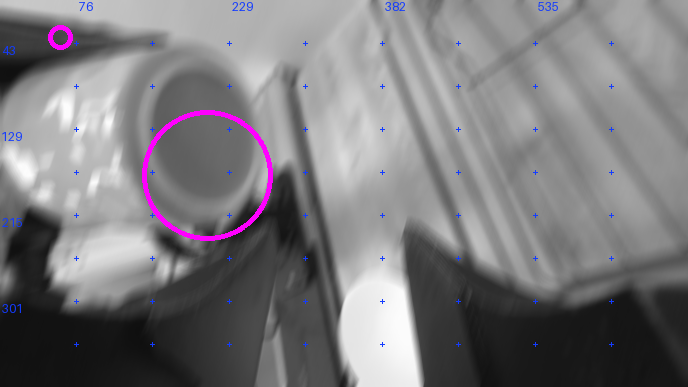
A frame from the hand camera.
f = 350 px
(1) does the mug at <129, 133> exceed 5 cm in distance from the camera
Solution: yes
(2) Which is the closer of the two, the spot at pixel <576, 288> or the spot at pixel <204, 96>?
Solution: spot at pixel <204, 96>
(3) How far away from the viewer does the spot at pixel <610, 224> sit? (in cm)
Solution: 25.6
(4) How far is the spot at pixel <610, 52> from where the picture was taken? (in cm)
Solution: 27.0
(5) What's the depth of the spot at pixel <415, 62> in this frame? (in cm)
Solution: 41.8
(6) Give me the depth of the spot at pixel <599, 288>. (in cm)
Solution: 25.6
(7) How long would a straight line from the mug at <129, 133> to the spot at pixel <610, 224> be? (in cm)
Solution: 31.1
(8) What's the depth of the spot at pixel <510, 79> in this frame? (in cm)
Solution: 32.7
